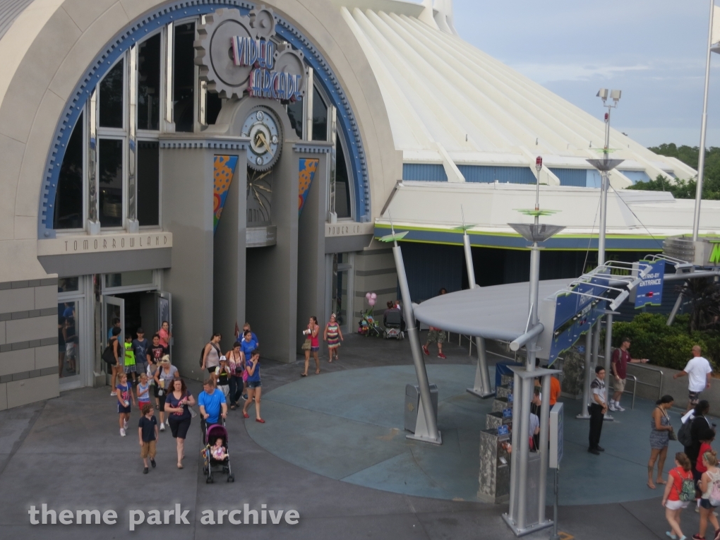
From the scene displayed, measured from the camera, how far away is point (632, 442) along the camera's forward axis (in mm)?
16080

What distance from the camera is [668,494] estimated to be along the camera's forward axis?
37.1 ft

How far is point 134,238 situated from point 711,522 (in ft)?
45.1

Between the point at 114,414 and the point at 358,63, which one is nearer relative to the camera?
the point at 114,414

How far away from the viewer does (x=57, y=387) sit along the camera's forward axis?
17892mm

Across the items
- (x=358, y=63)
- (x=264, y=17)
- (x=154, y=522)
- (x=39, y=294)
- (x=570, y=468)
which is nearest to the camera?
(x=154, y=522)

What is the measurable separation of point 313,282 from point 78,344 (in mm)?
6892

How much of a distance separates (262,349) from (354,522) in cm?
1096

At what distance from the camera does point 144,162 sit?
19.8 m

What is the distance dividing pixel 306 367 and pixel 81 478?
7.89m

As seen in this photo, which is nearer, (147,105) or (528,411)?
(528,411)

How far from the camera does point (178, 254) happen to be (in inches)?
783

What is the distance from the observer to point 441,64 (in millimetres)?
42433

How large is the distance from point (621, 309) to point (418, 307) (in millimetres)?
13356

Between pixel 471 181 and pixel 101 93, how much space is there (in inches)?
715

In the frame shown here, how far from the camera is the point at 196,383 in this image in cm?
1961

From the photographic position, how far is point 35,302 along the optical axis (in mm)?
17266

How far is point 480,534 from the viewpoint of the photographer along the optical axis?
1174cm

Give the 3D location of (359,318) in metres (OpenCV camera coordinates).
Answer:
(-0.01, 1.59, 26.36)

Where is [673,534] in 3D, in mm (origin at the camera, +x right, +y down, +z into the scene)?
(4609, 3897, 11713)

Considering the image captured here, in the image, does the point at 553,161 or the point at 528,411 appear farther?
the point at 553,161

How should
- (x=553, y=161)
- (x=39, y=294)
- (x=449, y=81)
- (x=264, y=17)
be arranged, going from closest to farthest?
(x=39, y=294) < (x=264, y=17) < (x=553, y=161) < (x=449, y=81)

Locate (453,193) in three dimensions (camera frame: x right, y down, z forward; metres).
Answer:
(3.00, -2.47, 25.51)
